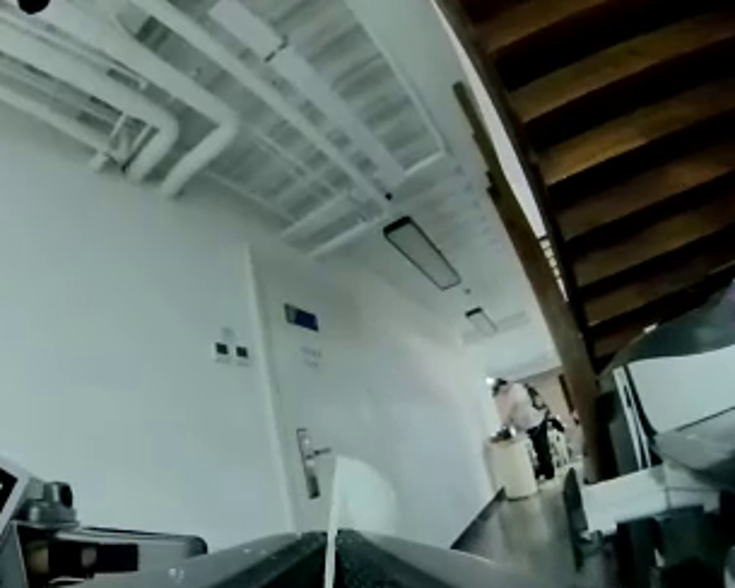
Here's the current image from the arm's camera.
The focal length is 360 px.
(1) Is pixel (239, 386) more in the foreground than pixel (434, 500)?
Solution: yes
(2) Checking: how far is pixel (328, 227) from my camera right now? (in m) A rough figure will do.
Solution: 2.5 metres
(3) What distance is pixel (521, 312) from the camera at? (in m) A rough figure will do.
Solution: 5.2 metres
(4) Give me the range from the camera to pixel (550, 78). (in m) A rough figure will do.
Solution: 1.3 metres
